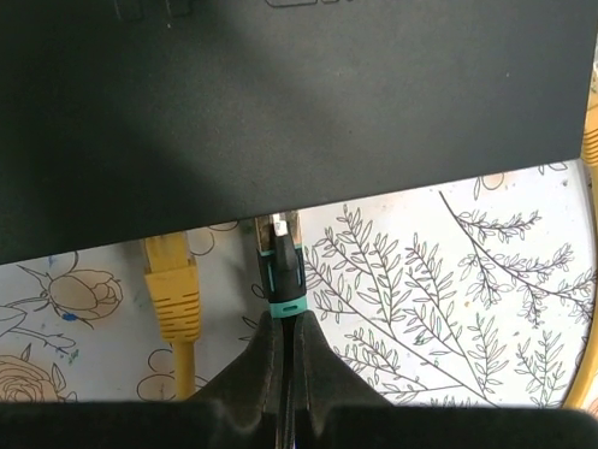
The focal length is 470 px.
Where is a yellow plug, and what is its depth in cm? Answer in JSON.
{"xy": [172, 284], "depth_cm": 11.9}
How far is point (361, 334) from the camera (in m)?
0.165
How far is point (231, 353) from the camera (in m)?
0.154
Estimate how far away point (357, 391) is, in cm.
8.4
